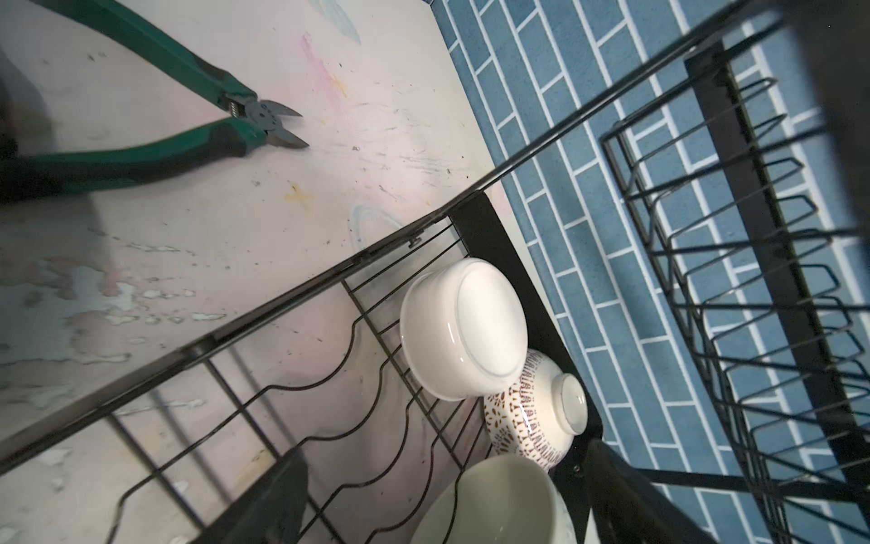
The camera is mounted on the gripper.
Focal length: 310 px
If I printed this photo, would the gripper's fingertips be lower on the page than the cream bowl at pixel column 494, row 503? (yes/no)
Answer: no
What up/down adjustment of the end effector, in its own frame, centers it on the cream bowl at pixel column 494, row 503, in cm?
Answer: down 13.6 centimeters
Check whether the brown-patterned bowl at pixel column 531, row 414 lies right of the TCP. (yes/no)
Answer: yes
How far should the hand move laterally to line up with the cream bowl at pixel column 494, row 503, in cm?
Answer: right 3.8 centimeters
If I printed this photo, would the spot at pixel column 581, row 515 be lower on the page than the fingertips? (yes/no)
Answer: yes
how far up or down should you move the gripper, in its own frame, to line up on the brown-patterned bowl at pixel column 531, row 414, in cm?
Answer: down 12.2 centimeters
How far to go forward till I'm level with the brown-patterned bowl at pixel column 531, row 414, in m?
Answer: 0.125 meters
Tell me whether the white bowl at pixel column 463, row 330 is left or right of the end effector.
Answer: right
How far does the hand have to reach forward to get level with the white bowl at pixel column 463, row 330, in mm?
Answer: 117 millimeters
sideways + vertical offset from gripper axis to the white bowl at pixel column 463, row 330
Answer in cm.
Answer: right 1.7 centimeters and down 3.6 centimeters
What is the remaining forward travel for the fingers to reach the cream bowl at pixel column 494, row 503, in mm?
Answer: 65 millimeters
